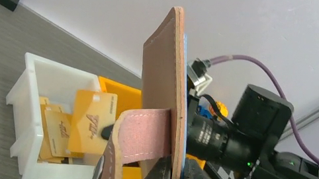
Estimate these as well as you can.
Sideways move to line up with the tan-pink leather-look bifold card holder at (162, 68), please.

0.2 inches left

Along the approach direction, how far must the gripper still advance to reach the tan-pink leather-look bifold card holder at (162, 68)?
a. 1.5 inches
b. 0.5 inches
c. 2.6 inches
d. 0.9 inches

d. 0.9 inches

